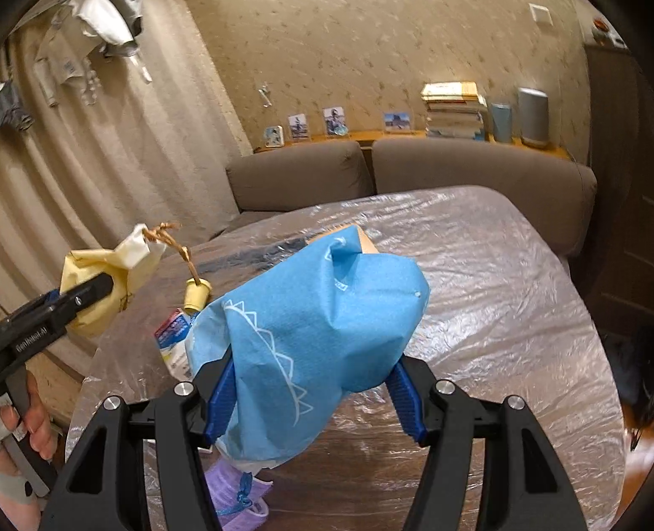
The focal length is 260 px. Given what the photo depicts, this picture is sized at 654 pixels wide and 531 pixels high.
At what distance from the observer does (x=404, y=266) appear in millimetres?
105

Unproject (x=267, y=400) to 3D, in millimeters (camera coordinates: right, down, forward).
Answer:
(-22, 51, 87)

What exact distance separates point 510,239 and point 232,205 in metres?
1.678

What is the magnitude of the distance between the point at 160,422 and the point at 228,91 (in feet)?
6.339

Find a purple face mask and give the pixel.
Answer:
(239, 501)

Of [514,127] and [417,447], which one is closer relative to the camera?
[417,447]

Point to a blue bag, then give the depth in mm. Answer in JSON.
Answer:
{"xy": [310, 321], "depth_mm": 86}

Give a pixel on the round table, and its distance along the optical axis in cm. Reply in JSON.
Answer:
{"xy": [516, 295], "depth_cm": 19.1}

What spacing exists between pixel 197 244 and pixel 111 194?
0.645 m

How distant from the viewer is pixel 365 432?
154 millimetres

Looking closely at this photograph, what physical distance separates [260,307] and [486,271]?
22.2 cm

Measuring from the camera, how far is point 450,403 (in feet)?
0.216

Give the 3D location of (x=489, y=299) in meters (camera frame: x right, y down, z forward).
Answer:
(0.147, 0.029, 0.200)

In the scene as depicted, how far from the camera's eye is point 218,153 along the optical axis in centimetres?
145.5

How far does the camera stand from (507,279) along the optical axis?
0.680 feet

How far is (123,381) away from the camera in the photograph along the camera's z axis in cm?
24.2

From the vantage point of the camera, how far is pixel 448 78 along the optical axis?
81.8 centimetres

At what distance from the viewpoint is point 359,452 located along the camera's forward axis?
144 mm

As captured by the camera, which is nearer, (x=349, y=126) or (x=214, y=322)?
(x=214, y=322)

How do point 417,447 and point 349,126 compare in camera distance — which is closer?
point 417,447
